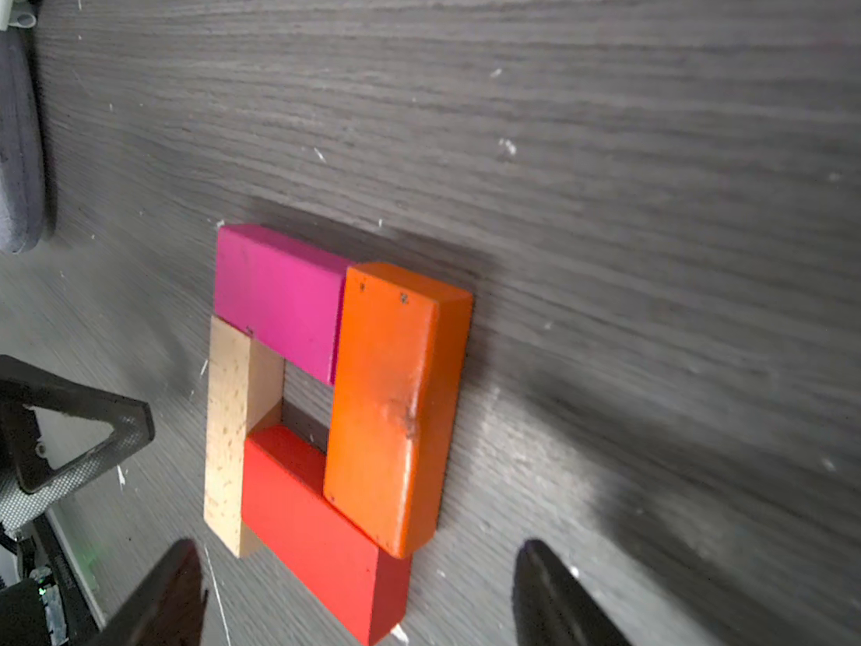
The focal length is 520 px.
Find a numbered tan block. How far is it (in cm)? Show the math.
Pixel: (246, 369)
Opposite edges: (238, 556), (247, 336)
Apparent size = √((247 − 238)² + (556 − 336)²) = 220 px
Physical size ≈ 7.3 cm
Depth = focal length × physical size ÷ apparent size = 520 × 7.3 ÷ 220 = 17.3 cm
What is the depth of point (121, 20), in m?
0.245
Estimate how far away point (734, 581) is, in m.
0.087
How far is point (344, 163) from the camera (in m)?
0.146
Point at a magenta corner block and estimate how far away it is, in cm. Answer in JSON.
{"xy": [277, 294], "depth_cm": 14.9}
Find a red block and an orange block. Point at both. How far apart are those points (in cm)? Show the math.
Red block: pixel (339, 563), depth ≈ 13.8 cm
Orange block: pixel (406, 317), depth ≈ 11.5 cm
Offset in the image plane ≈ 6.5 cm
Depth offset = 13.8 − 11.5 = 2.3 cm
Straight-line distance = √(offset in the image plane² + depth offset²) = √(6.5² + 2.3²) = 6.9 cm
